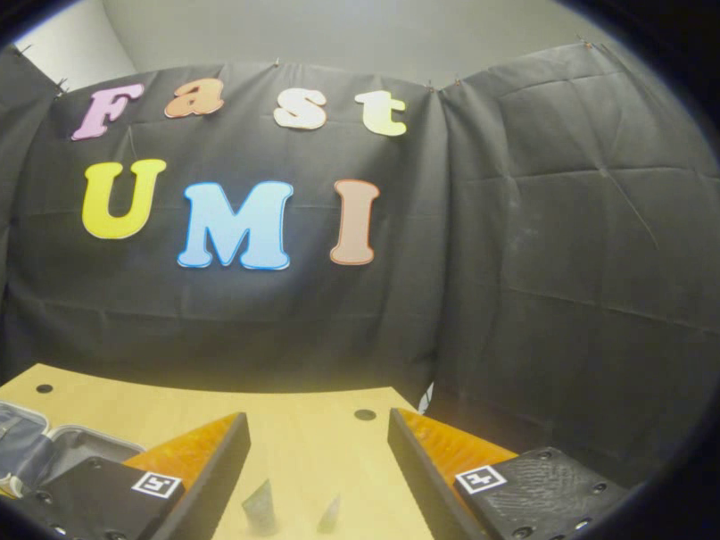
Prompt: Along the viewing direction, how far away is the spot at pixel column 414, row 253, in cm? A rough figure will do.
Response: 93 cm

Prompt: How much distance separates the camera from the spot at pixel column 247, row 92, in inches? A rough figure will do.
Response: 31 in

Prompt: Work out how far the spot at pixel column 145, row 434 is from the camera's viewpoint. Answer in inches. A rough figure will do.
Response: 14 in

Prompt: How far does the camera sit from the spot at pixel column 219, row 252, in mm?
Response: 747 mm

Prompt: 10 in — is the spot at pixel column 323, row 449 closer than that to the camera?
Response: no

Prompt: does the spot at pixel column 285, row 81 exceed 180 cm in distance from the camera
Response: no

